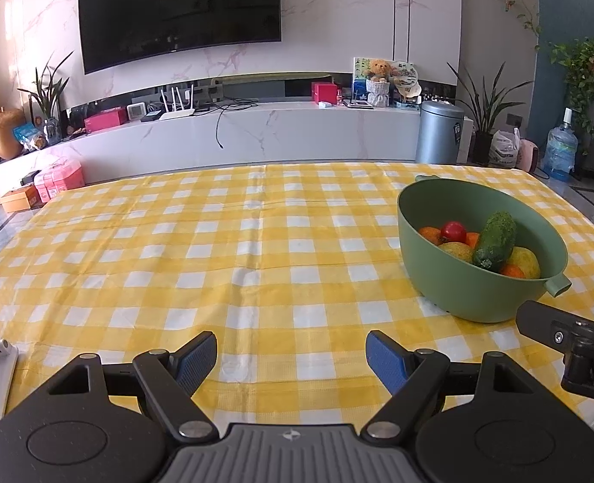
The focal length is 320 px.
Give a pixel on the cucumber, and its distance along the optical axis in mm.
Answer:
[495,240], 237 mm

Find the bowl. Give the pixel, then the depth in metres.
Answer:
(439, 265), 0.247 metres

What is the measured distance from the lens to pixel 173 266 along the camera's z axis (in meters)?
0.353

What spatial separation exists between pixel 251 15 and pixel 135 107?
35.57 inches

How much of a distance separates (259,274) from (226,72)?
1760 mm

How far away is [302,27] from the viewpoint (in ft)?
5.179

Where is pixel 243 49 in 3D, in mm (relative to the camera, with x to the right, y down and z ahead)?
(-306, -1133, 1627)

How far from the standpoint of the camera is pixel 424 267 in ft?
0.879

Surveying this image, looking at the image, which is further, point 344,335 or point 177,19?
point 177,19

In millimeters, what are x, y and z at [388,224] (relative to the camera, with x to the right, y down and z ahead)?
(125, -25, 428)

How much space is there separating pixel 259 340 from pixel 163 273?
0.497 feet

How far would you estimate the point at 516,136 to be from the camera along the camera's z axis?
5.863 feet

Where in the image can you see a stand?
[2,383]

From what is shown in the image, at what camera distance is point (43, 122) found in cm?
154.2

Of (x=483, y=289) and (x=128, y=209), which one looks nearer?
(x=483, y=289)

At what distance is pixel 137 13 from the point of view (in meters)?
1.315

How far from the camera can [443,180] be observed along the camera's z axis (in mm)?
363

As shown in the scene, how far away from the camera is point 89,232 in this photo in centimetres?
42.2

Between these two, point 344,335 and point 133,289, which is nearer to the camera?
point 344,335

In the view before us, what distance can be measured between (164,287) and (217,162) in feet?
5.009
